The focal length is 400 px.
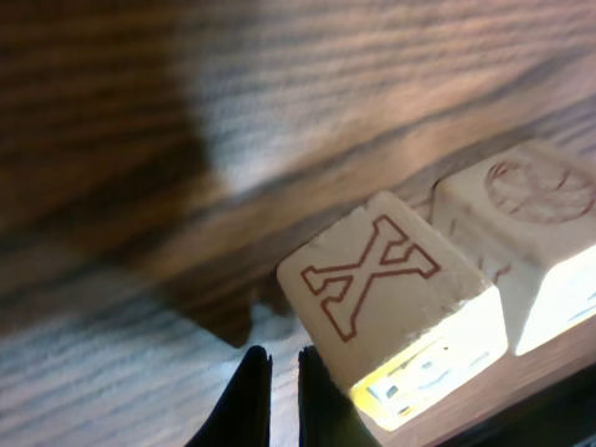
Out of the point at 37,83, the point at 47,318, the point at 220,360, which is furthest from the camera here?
the point at 220,360

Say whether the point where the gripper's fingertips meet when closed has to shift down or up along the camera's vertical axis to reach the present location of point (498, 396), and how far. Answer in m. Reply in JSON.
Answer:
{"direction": "down", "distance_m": 0.055}

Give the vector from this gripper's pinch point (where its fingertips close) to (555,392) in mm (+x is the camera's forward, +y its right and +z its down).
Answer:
(145, 156, 65)

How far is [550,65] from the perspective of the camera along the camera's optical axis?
8.4 centimetres

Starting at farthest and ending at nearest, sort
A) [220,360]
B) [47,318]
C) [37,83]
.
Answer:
[220,360]
[47,318]
[37,83]

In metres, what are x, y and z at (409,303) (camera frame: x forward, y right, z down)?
(0.071, 0.019, 0.014)

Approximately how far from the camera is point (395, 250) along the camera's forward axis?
0.077m

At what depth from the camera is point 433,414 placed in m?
0.185

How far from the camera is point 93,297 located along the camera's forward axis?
7.0cm

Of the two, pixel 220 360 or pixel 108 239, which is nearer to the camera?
pixel 108 239

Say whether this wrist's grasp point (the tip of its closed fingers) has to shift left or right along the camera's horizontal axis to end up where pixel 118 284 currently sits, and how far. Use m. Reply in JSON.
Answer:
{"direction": "left", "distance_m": 0.027}

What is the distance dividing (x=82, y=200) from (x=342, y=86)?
1.75 inches

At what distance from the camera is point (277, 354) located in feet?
0.343

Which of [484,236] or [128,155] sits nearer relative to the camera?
[128,155]

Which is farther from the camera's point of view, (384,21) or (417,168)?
(417,168)

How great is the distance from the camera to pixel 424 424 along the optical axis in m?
0.187

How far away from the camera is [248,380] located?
0.074 m

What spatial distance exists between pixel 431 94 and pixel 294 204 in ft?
0.106

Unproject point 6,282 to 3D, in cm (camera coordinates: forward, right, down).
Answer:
(6.1, -4.6, 0.9)

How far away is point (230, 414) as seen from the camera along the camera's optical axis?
0.207 feet

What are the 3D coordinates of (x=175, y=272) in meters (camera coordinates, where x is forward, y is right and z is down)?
(0.075, -0.023, 0.009)

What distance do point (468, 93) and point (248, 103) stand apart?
1.76 inches

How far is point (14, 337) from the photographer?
6.8cm

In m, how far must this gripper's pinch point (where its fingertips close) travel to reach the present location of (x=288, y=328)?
0.010

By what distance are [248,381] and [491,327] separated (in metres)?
0.046
